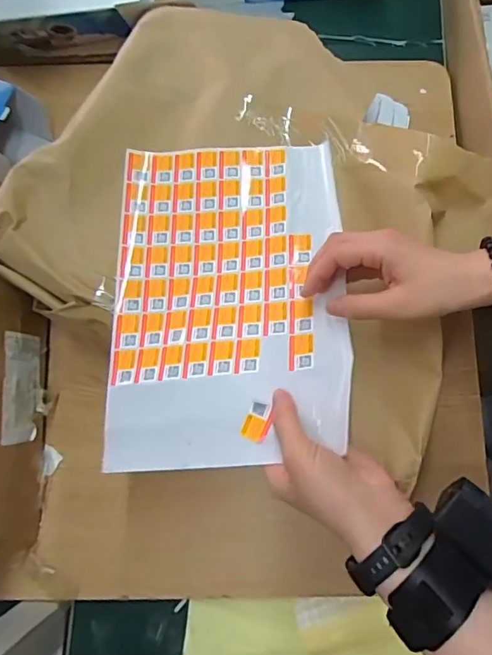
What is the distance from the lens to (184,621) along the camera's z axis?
20.87 inches

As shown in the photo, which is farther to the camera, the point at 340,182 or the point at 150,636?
the point at 150,636

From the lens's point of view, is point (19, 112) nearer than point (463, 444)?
No

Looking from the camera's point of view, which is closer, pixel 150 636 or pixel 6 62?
pixel 150 636

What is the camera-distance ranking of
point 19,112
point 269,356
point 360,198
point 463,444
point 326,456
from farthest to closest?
point 19,112, point 463,444, point 360,198, point 269,356, point 326,456

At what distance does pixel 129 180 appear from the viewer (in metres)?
0.48

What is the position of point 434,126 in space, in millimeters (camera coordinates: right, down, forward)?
(228, -245, 569)

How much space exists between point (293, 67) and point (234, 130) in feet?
0.31

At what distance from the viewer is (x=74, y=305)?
0.47 m

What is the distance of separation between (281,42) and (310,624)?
59.0cm

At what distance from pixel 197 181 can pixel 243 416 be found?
0.23 m

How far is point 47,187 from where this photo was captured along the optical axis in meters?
0.47

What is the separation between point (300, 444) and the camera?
1.129ft

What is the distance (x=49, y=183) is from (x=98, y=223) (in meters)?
0.06

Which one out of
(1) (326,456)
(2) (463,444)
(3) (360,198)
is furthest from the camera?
(2) (463,444)

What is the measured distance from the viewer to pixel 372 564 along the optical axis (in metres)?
0.31

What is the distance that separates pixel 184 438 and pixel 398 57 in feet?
1.76

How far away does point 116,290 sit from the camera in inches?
18.31

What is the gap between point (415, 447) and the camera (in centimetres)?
41.1

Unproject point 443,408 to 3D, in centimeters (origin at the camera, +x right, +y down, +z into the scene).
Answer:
(20.9, 8.4, 51.9)

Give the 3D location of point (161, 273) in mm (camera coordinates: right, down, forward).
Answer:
(-75, -52, 464)

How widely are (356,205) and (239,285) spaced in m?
0.13

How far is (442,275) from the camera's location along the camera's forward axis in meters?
0.34
